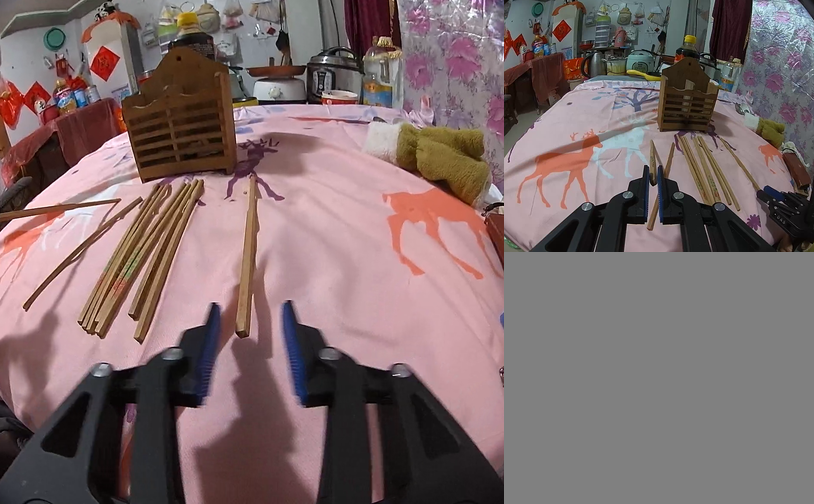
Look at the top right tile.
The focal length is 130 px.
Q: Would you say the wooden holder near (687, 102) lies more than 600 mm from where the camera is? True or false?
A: False.
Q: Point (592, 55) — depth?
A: Maybe 835 mm.
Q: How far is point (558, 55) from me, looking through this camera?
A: Roughly 1349 mm from the viewpoint.
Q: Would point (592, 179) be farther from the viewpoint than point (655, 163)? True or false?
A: False.
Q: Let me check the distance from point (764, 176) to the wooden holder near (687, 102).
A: About 286 mm.
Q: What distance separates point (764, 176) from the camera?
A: Around 242 mm.
